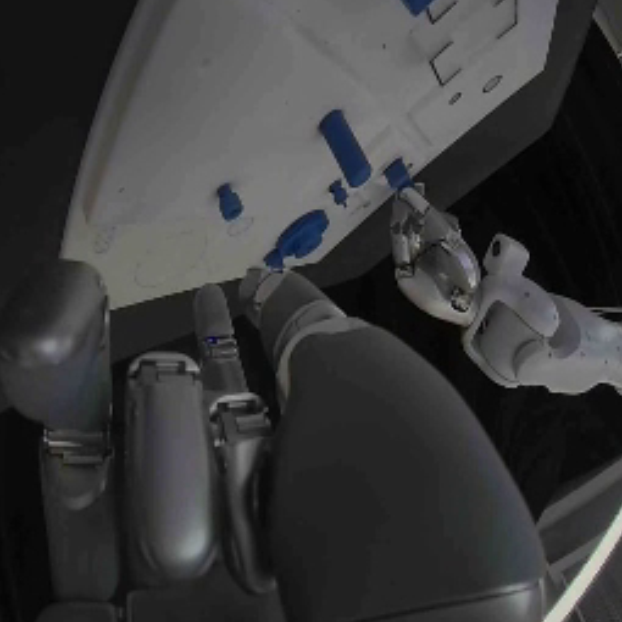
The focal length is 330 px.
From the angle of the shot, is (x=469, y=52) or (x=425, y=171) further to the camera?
(x=425, y=171)

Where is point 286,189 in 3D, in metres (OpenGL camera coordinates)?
(-0.017, 0.070, -0.229)

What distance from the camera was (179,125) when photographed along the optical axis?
126 mm

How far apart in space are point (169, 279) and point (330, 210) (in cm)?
18.5

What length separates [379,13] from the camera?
0.496 feet

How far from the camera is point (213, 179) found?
0.172 m

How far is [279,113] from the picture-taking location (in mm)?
159

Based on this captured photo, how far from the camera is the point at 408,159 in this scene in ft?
1.102

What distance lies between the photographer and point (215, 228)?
244 millimetres

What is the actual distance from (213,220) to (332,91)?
116mm

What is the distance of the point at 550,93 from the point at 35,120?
24.42 inches

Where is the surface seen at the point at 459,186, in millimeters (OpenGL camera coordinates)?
(310, 213, -636)

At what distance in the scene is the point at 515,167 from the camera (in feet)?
4.177

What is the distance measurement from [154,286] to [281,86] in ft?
0.580

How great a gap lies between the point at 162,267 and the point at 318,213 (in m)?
0.164

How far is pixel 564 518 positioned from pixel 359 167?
2.604 m

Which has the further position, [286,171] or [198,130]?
[286,171]

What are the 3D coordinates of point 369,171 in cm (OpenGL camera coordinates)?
(3.4, 6.5, -18.4)

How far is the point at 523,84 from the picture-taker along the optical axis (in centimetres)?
30.8

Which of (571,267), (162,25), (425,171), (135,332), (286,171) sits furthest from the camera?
(571,267)

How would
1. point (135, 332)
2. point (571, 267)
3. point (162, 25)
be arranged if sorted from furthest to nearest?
1. point (571, 267)
2. point (135, 332)
3. point (162, 25)

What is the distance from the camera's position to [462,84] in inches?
9.57

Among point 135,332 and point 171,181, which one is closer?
point 171,181
